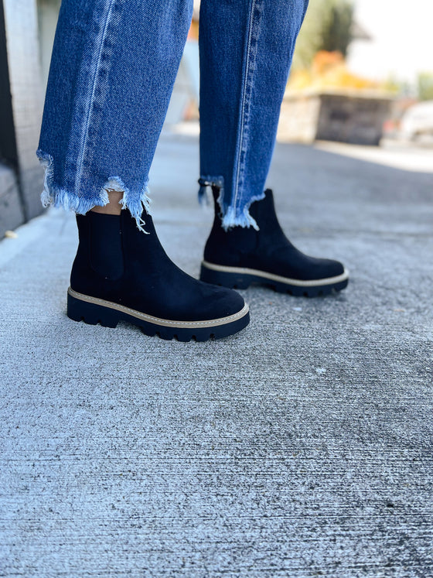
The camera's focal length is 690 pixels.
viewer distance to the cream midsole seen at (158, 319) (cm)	100
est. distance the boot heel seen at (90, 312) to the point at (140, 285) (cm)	9
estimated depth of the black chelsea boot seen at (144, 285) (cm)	100
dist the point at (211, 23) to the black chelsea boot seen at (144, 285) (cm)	41
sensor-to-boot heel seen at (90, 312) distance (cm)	103
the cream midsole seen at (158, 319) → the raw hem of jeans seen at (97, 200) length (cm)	20
